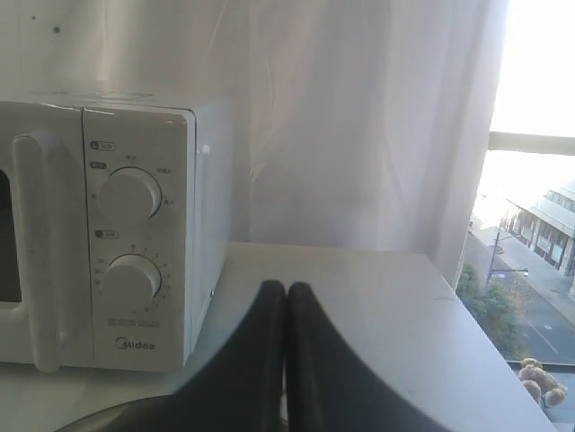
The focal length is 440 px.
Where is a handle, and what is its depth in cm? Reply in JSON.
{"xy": [30, 148], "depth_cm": 31.6}
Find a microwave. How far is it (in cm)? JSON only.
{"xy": [117, 182], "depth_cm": 32.4}
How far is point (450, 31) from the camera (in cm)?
68.8
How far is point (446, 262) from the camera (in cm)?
76.7
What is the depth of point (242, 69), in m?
0.705
